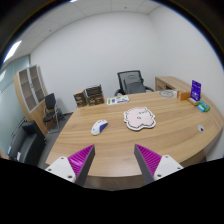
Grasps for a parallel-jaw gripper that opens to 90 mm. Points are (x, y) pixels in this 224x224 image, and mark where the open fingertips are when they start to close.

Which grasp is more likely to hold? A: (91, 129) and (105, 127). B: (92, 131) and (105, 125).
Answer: A

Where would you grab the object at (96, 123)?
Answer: [[89, 131], [103, 131]]

